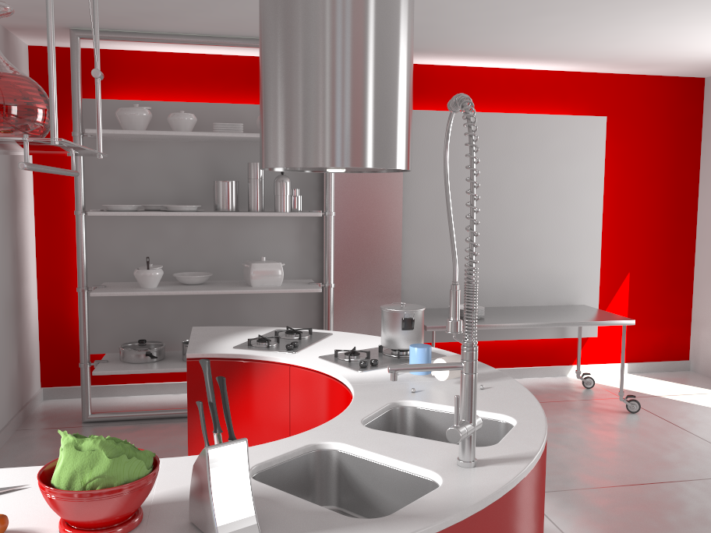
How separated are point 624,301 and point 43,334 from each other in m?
4.79

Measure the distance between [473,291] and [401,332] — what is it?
117 cm

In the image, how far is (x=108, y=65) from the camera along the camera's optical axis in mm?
5083

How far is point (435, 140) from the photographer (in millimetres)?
5292

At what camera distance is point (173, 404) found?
5.12 metres

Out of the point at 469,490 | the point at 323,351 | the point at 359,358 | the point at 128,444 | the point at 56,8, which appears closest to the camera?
the point at 128,444

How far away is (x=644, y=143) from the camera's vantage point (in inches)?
234

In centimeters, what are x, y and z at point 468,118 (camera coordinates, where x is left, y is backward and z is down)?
(-27, -167, -36)

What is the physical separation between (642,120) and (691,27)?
1.72 metres

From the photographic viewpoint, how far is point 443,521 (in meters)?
1.42

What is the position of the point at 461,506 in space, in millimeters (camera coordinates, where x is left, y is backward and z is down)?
(-229, -1484, 515)

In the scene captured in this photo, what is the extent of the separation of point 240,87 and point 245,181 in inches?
30.7

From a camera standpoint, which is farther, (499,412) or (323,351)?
(323,351)

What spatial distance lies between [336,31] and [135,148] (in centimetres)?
274

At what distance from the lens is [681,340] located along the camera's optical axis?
6212 millimetres

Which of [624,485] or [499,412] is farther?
[624,485]

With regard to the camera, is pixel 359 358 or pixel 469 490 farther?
pixel 359 358

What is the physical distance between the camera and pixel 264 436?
114 inches

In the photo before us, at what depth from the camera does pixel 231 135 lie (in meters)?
4.44

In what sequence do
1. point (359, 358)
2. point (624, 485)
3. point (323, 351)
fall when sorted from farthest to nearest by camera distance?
1. point (624, 485)
2. point (323, 351)
3. point (359, 358)

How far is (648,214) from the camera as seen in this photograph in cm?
602

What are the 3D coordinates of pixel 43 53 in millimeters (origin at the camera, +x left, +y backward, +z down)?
(2247, -4990, -1535)

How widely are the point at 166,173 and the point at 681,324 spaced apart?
462cm
